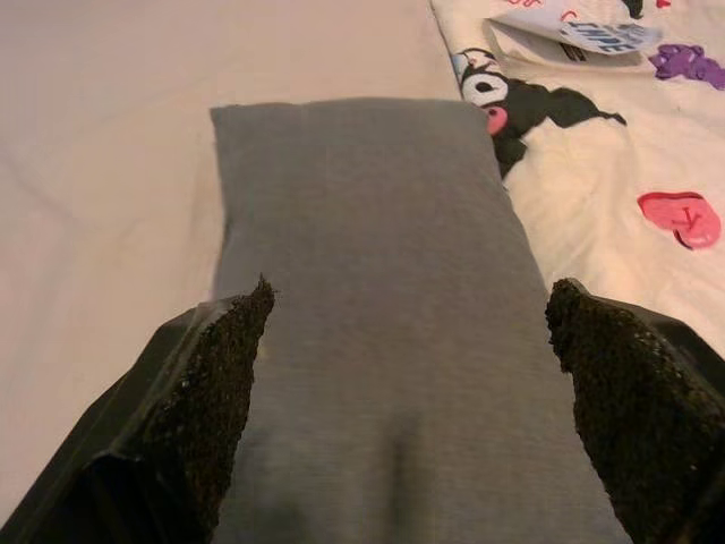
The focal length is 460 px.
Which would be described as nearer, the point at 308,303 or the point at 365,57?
the point at 308,303

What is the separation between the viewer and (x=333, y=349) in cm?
25.7

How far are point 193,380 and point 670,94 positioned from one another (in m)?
0.644

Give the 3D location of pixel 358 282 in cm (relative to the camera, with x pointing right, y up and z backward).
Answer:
(-0.3, -1.1, -28.0)

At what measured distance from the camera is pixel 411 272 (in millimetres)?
286

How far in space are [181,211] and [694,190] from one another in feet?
1.608

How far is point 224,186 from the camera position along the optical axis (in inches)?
15.03

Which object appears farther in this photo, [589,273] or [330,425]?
[589,273]

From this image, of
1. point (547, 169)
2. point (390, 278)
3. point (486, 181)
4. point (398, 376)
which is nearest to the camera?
point (398, 376)

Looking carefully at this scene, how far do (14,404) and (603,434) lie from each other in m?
0.389

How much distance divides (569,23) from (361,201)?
0.518 metres

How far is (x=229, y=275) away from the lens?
0.309 metres

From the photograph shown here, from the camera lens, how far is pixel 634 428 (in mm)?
74

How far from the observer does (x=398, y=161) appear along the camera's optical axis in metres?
0.355

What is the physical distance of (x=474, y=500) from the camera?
0.219 meters

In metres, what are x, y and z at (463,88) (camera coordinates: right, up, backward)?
(0.124, 0.219, -0.570)

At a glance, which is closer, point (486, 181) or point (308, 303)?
point (308, 303)

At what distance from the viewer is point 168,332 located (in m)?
0.078

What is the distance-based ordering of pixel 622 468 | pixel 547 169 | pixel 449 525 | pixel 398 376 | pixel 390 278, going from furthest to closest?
pixel 547 169 > pixel 390 278 > pixel 398 376 > pixel 449 525 > pixel 622 468

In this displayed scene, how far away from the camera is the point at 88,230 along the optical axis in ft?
1.396

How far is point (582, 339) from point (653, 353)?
0.022 m

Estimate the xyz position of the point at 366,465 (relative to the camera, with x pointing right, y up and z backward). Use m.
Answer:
(0.001, -0.099, -0.227)

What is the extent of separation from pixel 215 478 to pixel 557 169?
0.442m
